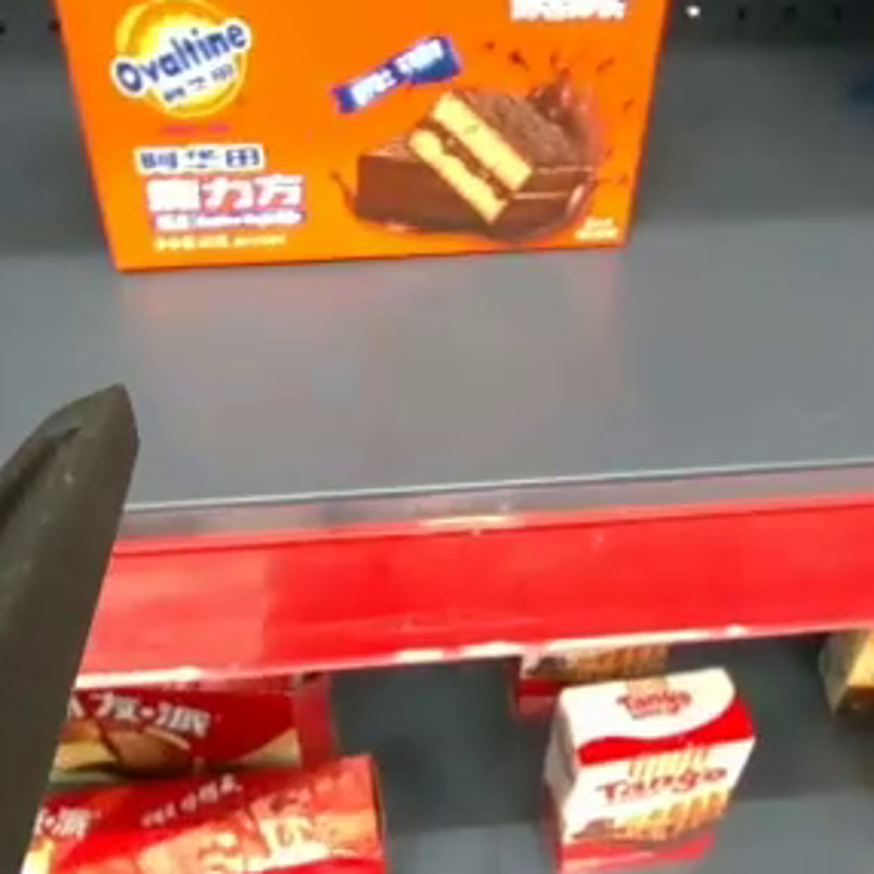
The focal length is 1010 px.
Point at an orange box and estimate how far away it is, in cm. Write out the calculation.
Position in the image: (368, 71)
Edge pixels: (74, 87), (652, 87)
Apparent span = 652 - 74 = 578 px
True span ~ 18.0 cm
Depth = focal length * true span / apparent span = 1010 * 18.0 / 578 = 31.5 cm
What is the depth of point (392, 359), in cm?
31.5
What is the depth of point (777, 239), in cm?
37.3
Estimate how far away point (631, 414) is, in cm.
29.9
